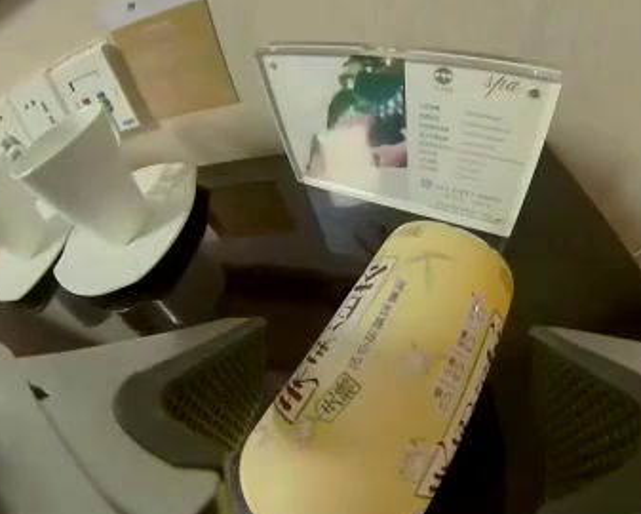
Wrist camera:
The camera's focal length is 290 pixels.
What depth does the camera see the yellow bottle at column 392, row 396 at (mm)? Number only. Answer: 83
Quick one: depth of the sign at column 413, row 138 (mm)? Number only. Answer: 143
Work out how far the table at column 577, row 252 is from the camera's viewpoint. Report lengths in mm. Number only. Answer: 142
depth check: the spot at pixel column 474, row 8 vs the spot at pixel column 383, row 284, which is farther Answer: spot at pixel column 474, row 8
How far into the scene is the spot at pixel column 299, row 153, counting from the camera (mm)? Number only. Answer: 211
distance from camera to the spot at pixel column 609, row 256 (mm)? Number only. Answer: 131
How far does the sign at column 413, row 138 sit from the spot at pixel column 383, row 63 (mm)? Number only. Answer: 45
